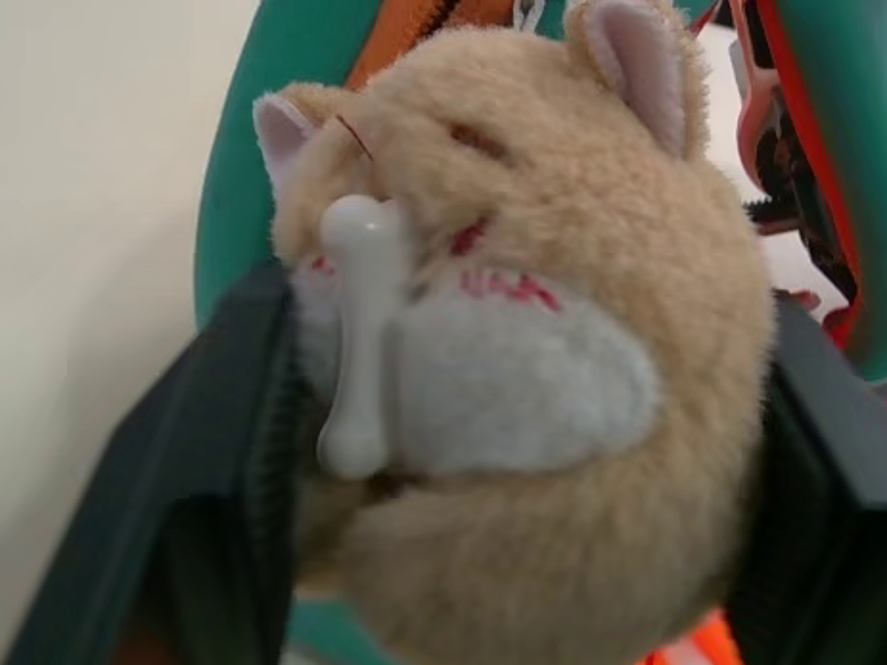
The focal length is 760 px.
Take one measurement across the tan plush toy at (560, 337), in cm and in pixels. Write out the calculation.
True size ≈ 4.6 cm
Opposite edges: (302, 361), (774, 318)
Apparent size = √((774 − 302)² + (361 − 318)²) = 474 px
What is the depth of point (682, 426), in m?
0.065
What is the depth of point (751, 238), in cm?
7.4
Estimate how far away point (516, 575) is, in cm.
6.3
